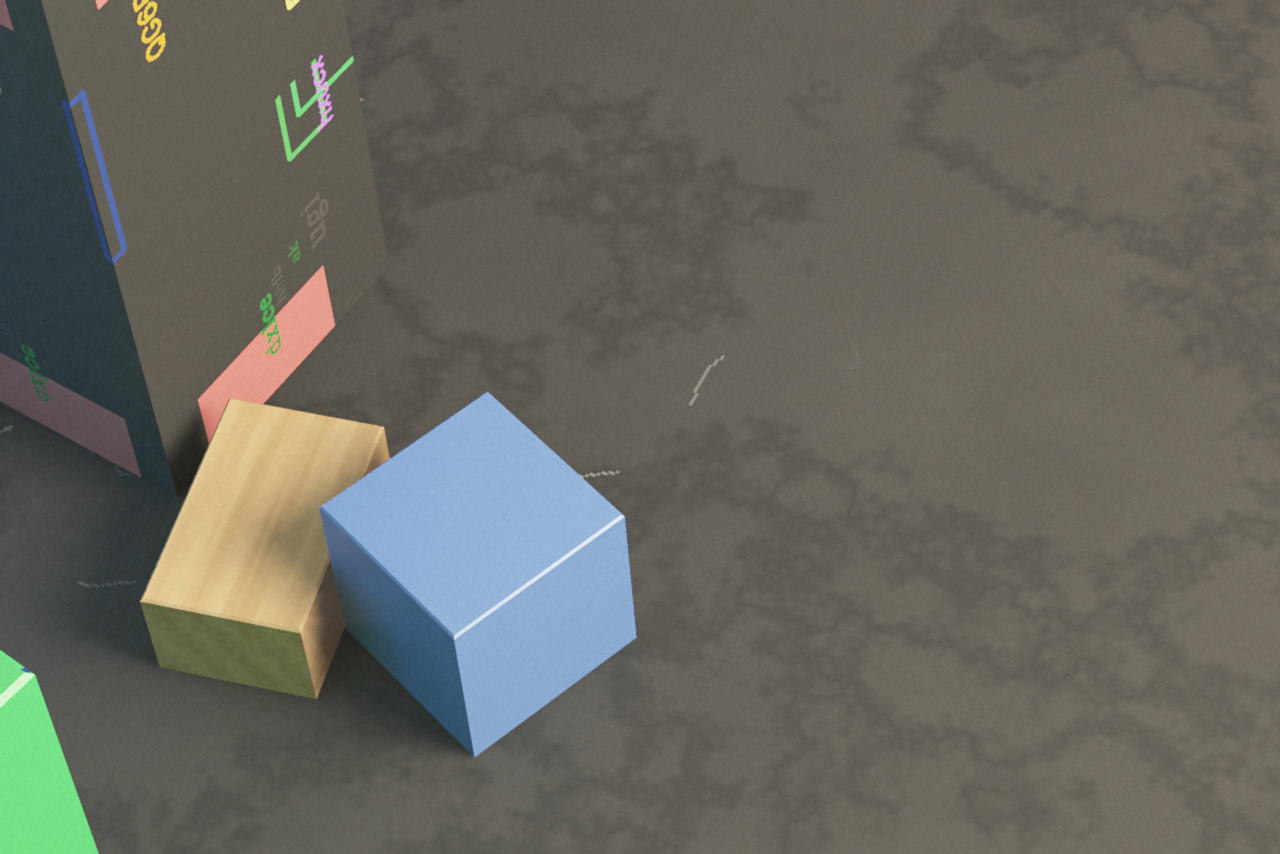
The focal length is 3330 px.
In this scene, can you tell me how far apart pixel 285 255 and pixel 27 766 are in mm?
270

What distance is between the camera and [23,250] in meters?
0.65

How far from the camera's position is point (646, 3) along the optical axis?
0.78 meters

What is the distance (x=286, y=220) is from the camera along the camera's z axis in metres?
0.68

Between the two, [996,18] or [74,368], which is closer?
[74,368]

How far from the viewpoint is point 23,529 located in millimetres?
690

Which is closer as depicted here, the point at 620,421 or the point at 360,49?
the point at 620,421

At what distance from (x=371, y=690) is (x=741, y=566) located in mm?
79

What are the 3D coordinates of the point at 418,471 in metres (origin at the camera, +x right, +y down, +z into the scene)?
(-0.043, 0.009, 0.641)

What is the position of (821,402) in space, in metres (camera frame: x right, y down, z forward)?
(0.038, -0.005, 0.700)

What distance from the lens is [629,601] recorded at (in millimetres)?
654

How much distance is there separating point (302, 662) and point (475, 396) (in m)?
0.08

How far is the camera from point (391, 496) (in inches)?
25.12

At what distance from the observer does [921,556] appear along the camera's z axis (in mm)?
674

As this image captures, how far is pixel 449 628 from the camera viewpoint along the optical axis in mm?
618

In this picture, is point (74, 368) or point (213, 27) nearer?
point (213, 27)

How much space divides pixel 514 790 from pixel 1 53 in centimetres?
17.1

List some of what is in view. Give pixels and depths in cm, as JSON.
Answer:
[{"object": "block", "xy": [259, 550], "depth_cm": 65.4}]
